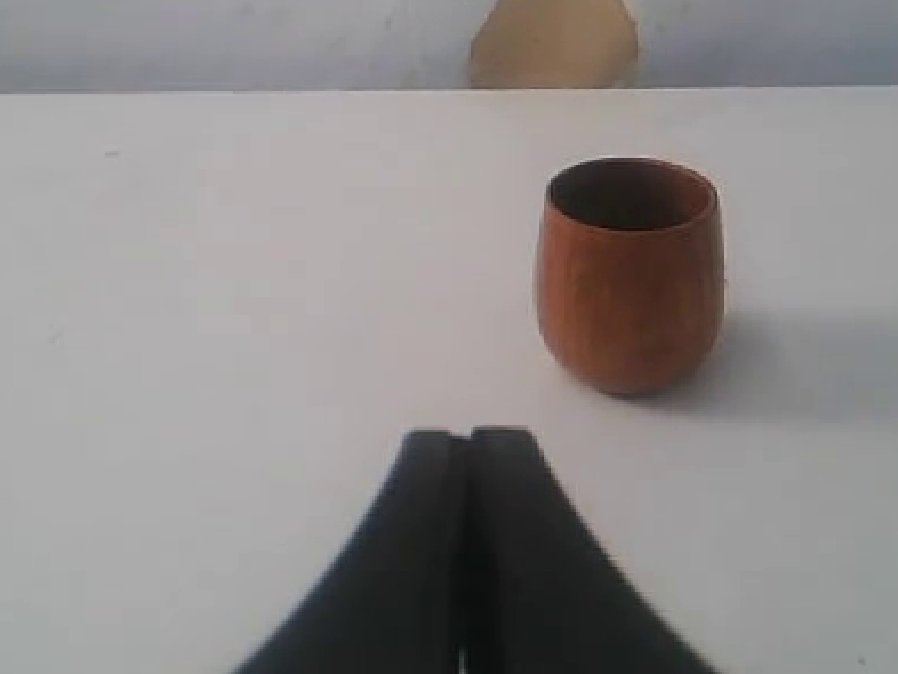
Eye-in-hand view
Work out how far the wooden cup at (629, 270) is from the camera's viewpoint. Use a full sentence. Answer: The wooden cup at (629, 270) is at a depth of 410mm.
Does a 100mm opening suffice to grasp the wooden cup at (629, 270) across its width? Answer: Yes.
